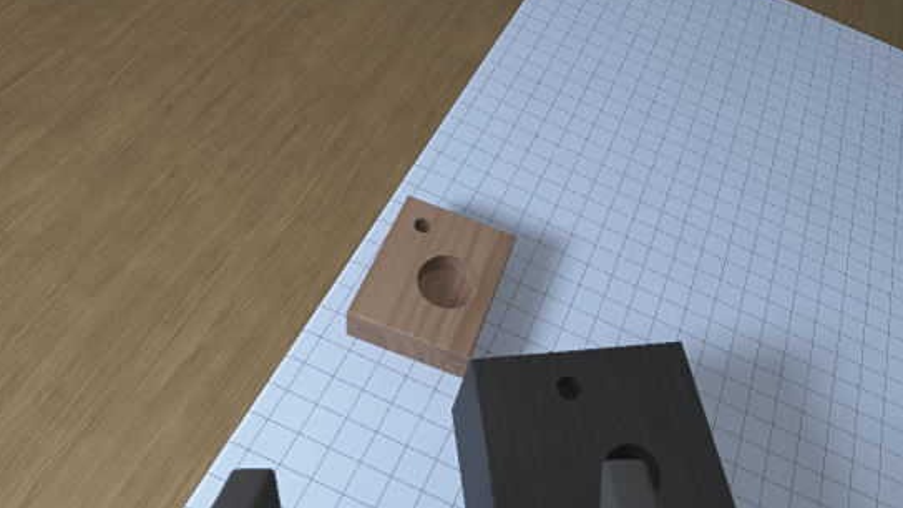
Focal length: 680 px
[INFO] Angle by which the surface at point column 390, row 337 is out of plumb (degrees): 1 degree
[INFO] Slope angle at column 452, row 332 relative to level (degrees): 0 degrees
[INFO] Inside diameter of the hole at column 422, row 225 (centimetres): 0.8 centimeters
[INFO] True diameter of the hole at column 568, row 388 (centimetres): 0.9 centimeters
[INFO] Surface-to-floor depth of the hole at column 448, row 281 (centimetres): 1.1 centimeters
